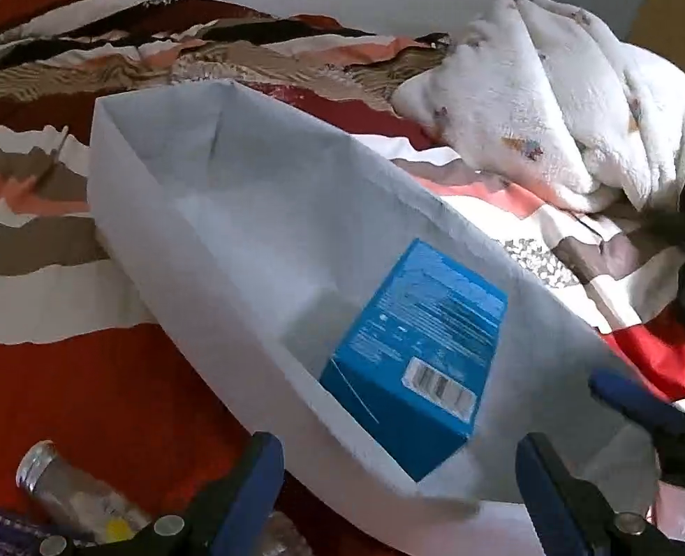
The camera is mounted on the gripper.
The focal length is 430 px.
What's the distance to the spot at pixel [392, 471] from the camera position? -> About 112 mm.
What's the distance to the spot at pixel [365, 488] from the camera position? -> About 119 mm.
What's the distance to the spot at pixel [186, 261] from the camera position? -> About 153 mm.
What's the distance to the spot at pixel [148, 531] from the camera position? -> About 68 mm.
